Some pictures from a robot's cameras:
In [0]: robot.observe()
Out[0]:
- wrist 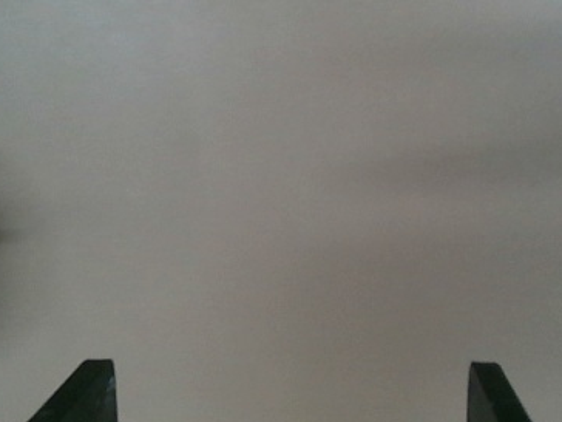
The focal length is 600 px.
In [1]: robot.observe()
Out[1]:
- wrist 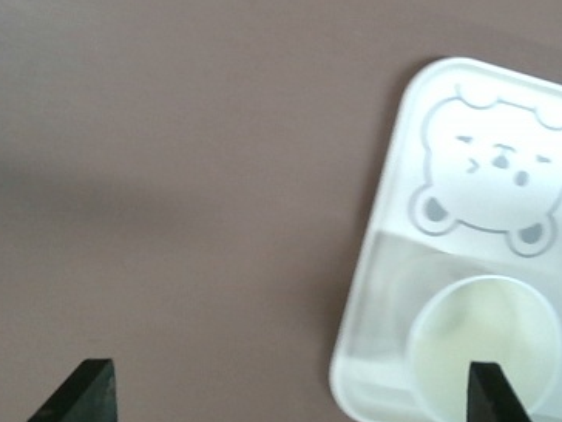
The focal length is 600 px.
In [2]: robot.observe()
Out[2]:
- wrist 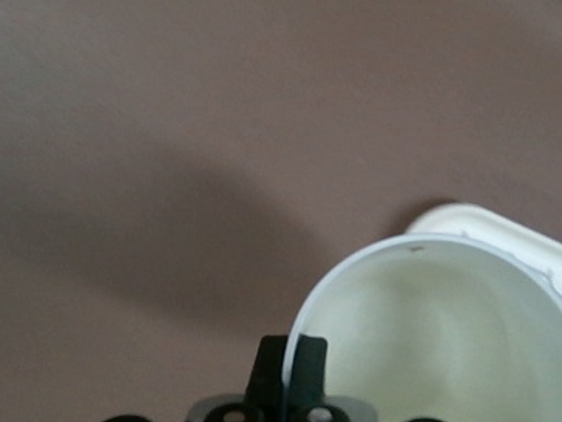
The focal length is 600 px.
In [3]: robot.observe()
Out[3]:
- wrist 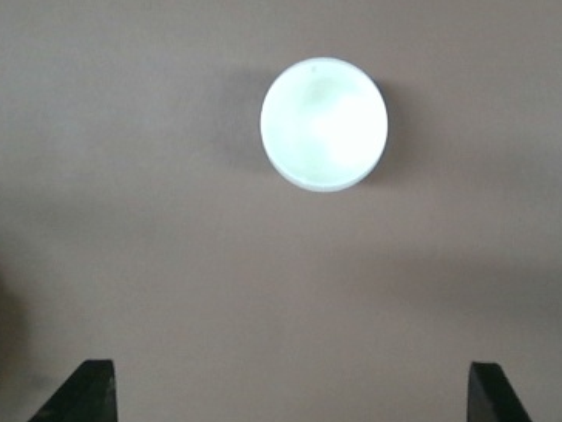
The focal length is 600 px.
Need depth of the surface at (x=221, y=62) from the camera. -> 44.2 cm
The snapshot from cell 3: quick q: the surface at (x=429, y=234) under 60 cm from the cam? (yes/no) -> yes
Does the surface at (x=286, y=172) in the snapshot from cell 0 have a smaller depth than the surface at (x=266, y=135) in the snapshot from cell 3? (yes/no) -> no
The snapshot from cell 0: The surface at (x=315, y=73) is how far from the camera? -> 47.8 cm
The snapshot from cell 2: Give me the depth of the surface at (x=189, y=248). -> 29.4 cm
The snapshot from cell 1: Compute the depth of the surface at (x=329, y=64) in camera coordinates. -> 33.2 cm
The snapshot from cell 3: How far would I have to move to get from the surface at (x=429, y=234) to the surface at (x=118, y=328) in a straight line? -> 24.7 cm
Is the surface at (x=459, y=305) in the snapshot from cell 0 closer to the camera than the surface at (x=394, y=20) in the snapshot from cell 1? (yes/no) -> no
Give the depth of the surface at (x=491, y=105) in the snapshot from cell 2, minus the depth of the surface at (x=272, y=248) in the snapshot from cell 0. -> -22.4 cm
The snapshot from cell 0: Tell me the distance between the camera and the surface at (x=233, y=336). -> 54.7 cm
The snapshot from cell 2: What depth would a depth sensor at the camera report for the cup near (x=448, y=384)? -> 19.2 cm
